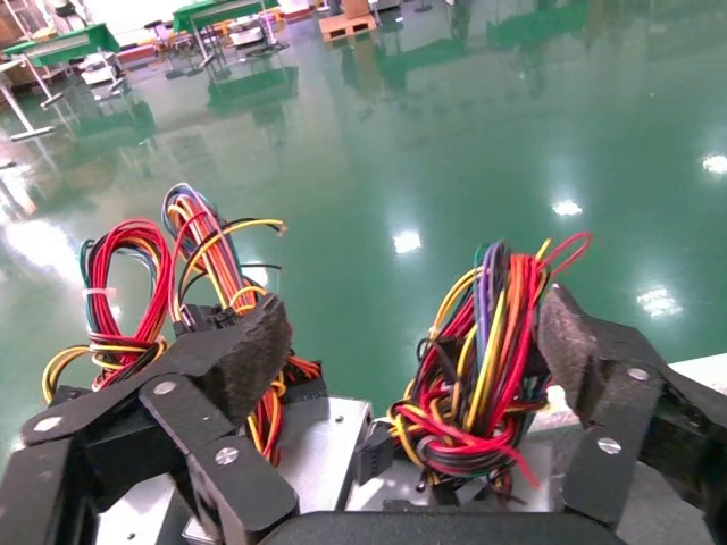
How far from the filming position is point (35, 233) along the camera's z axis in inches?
113.11

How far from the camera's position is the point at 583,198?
2.02 meters

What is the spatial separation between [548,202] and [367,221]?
780mm

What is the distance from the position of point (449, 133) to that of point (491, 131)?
0.23 m

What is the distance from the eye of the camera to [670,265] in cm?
162.0

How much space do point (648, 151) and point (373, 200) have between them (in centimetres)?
125.8

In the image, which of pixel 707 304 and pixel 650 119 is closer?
pixel 707 304

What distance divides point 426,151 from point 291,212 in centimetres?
79.8

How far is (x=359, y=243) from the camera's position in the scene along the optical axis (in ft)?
6.99

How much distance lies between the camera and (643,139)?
2255mm

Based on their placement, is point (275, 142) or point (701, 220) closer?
point (701, 220)

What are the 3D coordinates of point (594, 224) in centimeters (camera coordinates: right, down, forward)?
(88.7, -18.5, 187.2)

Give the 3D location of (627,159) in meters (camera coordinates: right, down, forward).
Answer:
(1.175, -0.503, 2.163)

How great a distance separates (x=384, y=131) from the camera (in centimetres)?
297.3

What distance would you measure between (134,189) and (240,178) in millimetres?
735

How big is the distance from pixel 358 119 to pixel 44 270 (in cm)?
196.0

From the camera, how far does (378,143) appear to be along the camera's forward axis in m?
2.84

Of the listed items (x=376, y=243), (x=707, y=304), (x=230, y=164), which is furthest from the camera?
(x=230, y=164)

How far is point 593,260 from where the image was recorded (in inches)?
67.64

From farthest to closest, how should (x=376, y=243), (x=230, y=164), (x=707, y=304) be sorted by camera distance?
(x=230, y=164)
(x=376, y=243)
(x=707, y=304)

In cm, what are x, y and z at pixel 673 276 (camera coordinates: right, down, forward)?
(101.0, 1.3, 157.8)

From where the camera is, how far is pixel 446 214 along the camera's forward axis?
2155 millimetres

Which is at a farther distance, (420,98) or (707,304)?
(420,98)
